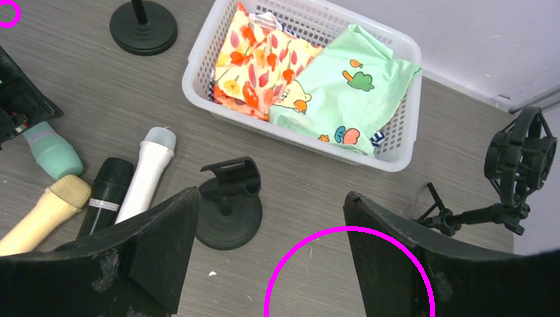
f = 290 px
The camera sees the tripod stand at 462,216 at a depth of 0.39m.
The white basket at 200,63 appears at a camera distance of 0.40m.
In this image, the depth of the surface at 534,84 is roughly 0.60m.
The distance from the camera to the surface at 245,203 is 0.44m.
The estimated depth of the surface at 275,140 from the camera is 0.50m.
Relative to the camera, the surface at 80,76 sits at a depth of 0.46m.
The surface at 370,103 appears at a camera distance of 0.48m.
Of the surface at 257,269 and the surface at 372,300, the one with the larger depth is the surface at 257,269.
